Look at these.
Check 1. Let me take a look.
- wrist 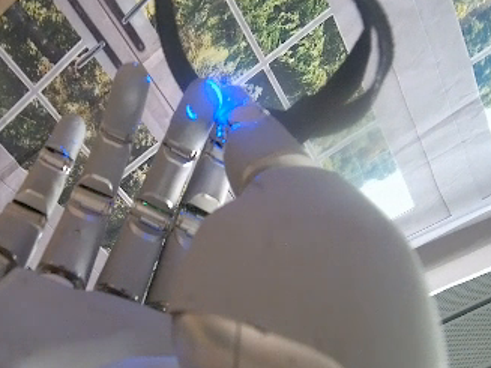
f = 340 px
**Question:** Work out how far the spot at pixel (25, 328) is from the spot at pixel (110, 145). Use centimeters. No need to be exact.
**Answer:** ~8 cm

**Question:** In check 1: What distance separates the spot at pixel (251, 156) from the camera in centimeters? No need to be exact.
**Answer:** I'd estimate 10 cm.

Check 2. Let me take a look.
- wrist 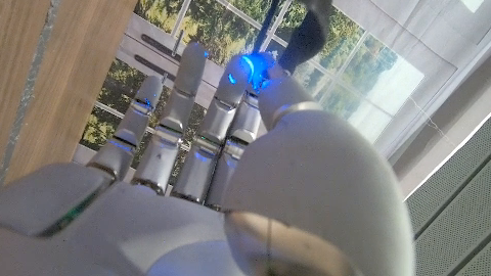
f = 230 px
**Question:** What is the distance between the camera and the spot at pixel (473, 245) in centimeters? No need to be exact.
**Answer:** About 106 cm.

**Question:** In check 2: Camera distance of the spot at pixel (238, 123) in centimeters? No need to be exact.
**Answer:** The spot at pixel (238, 123) sits about 13 cm away.

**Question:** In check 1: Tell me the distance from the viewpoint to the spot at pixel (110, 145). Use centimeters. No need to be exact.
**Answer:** It's 12 cm away.

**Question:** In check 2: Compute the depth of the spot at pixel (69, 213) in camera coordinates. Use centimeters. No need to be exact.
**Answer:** That's 5 cm.

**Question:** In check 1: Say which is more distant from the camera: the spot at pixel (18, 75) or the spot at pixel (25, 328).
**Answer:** It would be the spot at pixel (18, 75).

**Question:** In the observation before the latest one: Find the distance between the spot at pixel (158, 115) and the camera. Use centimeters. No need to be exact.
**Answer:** The camera is 57 cm from the spot at pixel (158, 115).

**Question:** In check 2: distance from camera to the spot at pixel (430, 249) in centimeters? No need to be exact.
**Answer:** 116 cm or so.

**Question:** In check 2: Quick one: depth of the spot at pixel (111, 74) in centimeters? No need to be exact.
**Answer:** Roughly 50 cm.

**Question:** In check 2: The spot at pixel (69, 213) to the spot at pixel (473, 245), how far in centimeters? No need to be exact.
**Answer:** Straight line: 146 cm.

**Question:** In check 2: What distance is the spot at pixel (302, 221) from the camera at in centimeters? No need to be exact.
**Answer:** Around 5 cm.

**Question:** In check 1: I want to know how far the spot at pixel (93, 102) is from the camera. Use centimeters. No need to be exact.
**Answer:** That's 53 cm.

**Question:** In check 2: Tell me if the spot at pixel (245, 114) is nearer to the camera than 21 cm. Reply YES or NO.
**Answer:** YES

